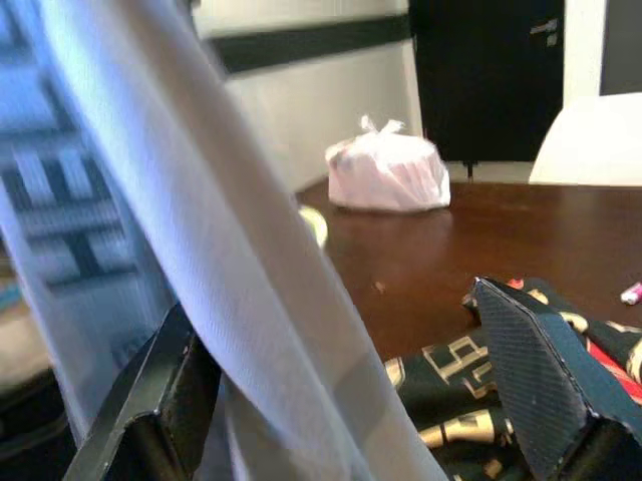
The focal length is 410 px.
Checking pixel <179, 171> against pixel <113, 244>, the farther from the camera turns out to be pixel <113, 244>.
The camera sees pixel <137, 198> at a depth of 7.3 centimetres.
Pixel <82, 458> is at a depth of 6.1 centimetres.
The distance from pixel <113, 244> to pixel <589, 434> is 10.0 centimetres.
